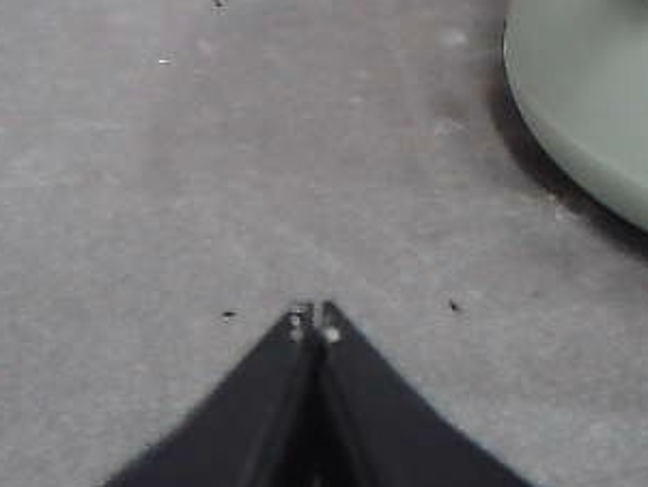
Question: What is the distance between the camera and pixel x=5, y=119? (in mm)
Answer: 410

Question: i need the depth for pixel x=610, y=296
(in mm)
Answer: 320

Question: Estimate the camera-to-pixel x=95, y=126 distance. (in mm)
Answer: 405

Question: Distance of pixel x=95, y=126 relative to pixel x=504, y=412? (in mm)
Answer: 214

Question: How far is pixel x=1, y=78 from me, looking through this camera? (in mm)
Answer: 438

